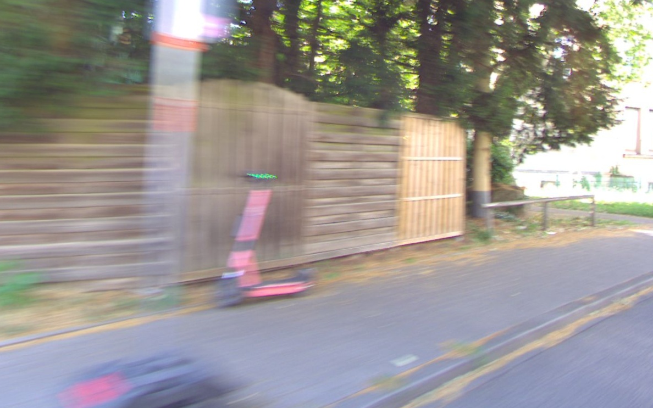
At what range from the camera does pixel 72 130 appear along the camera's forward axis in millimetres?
4507

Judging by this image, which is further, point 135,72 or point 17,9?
point 135,72

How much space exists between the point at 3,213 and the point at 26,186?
286 millimetres

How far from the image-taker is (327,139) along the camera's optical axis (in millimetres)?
6435

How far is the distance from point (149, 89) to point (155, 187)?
2.86 ft

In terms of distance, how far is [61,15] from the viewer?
12.6 feet

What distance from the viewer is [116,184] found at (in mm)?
4724

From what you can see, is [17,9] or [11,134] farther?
[11,134]

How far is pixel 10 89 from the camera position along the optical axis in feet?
11.9

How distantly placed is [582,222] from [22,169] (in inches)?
457

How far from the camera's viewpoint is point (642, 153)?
32782 millimetres

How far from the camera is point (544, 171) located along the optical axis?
3329 cm

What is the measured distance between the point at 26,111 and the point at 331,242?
3.74 meters

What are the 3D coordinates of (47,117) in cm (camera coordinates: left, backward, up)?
(241, -441, 71)

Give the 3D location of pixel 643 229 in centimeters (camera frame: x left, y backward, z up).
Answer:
(-648, -1244, -47)

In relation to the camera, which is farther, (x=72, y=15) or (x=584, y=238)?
(x=584, y=238)

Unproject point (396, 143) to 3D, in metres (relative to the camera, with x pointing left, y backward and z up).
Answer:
(-0.90, -7.44, 0.79)

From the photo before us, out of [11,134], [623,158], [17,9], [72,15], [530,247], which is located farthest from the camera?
[623,158]

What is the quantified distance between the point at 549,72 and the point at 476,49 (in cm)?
249

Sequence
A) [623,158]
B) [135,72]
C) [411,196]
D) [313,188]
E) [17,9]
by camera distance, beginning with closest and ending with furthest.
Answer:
[17,9]
[135,72]
[313,188]
[411,196]
[623,158]

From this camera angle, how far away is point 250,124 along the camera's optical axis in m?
5.55

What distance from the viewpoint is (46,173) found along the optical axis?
4.44 metres

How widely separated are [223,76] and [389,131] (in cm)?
278
